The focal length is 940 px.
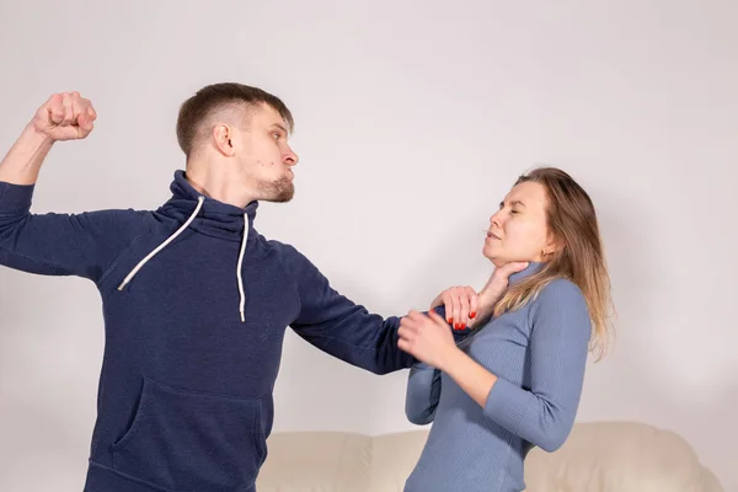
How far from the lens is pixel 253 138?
6.93 ft

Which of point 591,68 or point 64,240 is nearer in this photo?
point 64,240

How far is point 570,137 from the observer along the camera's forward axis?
3320mm

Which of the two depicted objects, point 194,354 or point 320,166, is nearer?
point 194,354

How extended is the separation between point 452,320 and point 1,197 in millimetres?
961

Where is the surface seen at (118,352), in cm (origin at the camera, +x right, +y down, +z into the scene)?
(-50, 21, 187)

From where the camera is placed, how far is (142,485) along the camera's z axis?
1.83 meters

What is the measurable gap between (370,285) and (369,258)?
95mm

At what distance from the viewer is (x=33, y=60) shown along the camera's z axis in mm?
3273

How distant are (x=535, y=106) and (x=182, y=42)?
126 cm

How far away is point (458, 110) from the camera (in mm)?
3346

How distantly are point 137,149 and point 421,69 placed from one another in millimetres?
1030

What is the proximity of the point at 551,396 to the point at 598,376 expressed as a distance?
1.56 meters

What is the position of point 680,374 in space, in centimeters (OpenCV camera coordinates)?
(107, 44, 325)

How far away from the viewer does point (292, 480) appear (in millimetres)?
3006

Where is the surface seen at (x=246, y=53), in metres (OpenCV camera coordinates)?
(-0.43, -0.67, 3.30)

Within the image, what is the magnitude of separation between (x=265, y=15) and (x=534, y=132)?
1.03 meters

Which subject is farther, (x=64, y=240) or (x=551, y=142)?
(x=551, y=142)

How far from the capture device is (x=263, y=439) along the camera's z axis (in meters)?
2.02

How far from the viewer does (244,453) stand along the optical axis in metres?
1.94

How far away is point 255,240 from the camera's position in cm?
204
